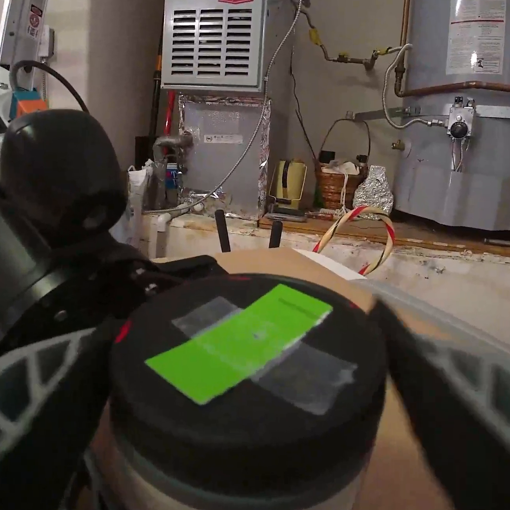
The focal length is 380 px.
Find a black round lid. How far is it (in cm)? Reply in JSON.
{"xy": [246, 442], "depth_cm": 7.2}
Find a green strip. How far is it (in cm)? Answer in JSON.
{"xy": [215, 361], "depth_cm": 8.8}
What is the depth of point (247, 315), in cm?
10.3
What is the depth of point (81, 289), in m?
0.140
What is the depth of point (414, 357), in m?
0.092
